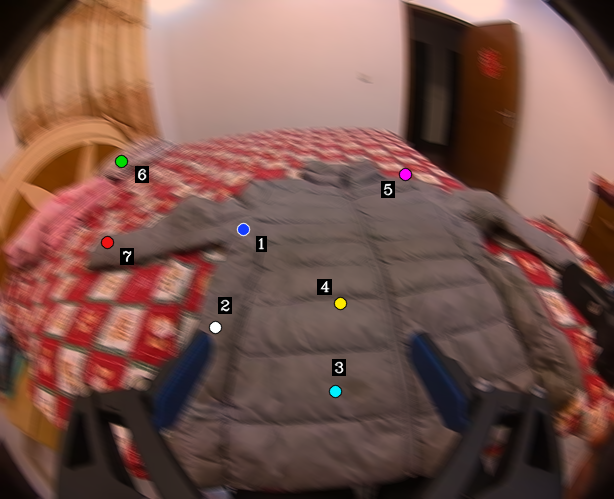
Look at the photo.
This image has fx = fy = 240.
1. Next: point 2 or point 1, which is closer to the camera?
Point 2, by the look of it.
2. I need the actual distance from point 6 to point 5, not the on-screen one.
Around 57.5 in.
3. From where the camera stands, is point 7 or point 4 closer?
Point 4 is nearer the lens.
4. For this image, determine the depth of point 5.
24.7 in, roughly.
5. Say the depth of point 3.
It's 8.1 in away.
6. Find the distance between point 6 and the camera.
38.2 in from the camera.
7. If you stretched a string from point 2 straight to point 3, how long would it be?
About 5.9 in, straight-line.
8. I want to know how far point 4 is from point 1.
roughly 8.2 in
